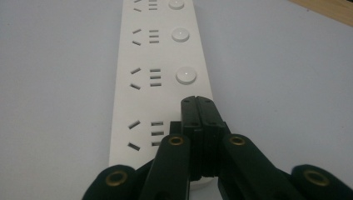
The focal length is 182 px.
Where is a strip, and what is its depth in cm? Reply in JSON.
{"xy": [162, 53], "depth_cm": 14.1}
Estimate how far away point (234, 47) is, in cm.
18.9
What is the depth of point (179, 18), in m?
0.162
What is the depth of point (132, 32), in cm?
15.1
